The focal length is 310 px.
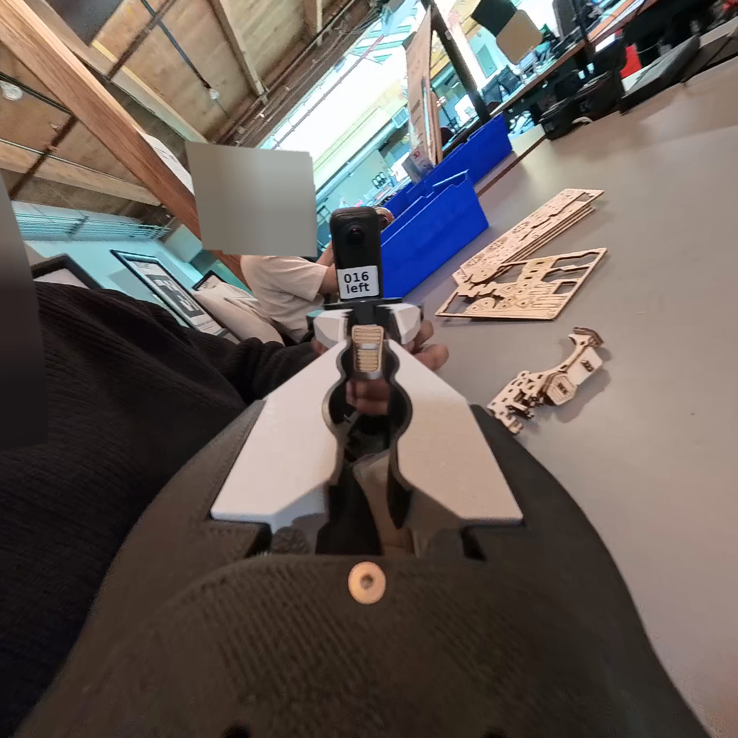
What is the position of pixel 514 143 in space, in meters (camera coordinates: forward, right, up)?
(0.969, 0.455, 0.705)

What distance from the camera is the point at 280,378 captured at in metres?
0.397

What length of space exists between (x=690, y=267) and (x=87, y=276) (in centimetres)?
94.3

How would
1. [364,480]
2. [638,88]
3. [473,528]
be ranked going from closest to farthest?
[473,528] < [364,480] < [638,88]

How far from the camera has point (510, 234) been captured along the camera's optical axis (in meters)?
0.442

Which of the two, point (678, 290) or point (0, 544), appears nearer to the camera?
point (0, 544)

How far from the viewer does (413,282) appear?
1.962 ft

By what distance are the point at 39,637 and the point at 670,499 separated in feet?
1.011

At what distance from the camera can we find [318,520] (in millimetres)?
71

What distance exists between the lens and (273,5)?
3.973 metres

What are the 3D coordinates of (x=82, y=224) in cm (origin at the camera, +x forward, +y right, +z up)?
(373.6, -345.3, 174.1)

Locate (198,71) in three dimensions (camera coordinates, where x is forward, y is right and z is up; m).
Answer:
(3.924, -2.165, 3.772)

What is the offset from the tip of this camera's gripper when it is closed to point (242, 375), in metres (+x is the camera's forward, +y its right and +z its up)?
(0.256, -0.167, -0.023)

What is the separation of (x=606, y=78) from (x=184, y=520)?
87.6 cm

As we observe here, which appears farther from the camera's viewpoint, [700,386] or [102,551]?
[102,551]

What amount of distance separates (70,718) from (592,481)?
195mm

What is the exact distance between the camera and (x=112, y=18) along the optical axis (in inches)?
107.53

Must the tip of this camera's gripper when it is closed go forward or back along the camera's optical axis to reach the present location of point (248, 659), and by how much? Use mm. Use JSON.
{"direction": "back", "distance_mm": 111}

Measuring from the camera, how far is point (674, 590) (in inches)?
4.53

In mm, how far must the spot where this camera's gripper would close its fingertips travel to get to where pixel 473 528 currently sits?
104

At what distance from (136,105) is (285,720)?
17.842 feet

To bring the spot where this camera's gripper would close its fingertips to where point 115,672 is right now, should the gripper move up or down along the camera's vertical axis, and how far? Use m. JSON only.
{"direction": "down", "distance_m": 0.055}

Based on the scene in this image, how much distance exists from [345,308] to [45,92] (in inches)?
177.67

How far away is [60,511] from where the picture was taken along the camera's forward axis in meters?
0.183

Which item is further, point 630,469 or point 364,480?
point 364,480

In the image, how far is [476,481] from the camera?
2.78 inches

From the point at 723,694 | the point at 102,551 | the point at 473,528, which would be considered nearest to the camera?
the point at 473,528
